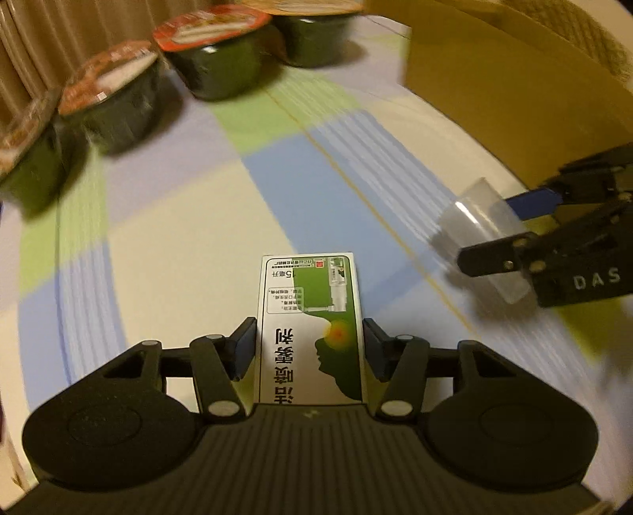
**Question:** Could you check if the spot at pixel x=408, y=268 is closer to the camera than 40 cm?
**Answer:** yes

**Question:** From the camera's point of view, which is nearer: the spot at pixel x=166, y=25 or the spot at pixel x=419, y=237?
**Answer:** the spot at pixel x=419, y=237

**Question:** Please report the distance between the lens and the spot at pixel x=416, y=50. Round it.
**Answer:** 26 cm

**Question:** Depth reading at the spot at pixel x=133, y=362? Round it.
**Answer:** 8 cm

